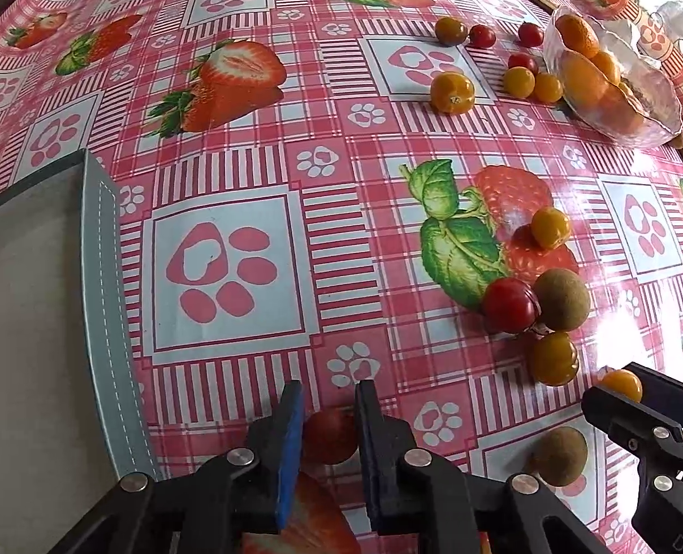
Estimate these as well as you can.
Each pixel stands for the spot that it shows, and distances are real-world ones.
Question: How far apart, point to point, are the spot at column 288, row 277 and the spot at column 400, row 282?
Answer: Looks like 4.5 cm.

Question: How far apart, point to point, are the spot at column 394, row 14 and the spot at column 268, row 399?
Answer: Looks like 26.7 cm.

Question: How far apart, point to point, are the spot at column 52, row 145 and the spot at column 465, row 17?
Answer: Looks like 32.1 cm.

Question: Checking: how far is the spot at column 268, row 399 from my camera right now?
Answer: Depth: 12.3 cm.

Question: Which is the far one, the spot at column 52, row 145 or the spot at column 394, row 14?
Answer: The spot at column 394, row 14, it's more distant.

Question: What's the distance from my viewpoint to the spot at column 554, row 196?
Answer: Its depth is about 15.9 cm.

